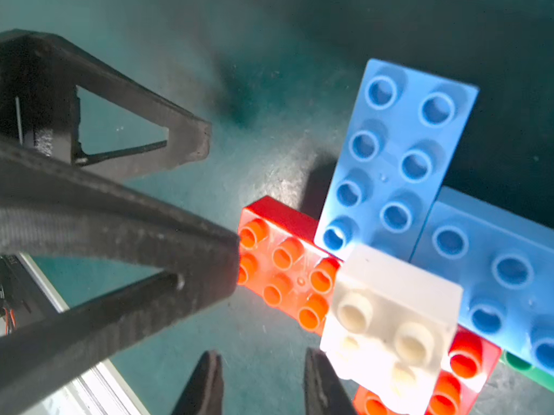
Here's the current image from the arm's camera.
Query: Next target the white square: what gripper-frame move gets the fingertips there? Measure in millimetres. Number only. Use signs: + is right and up and forward.
Result: (+37, +10, +7)
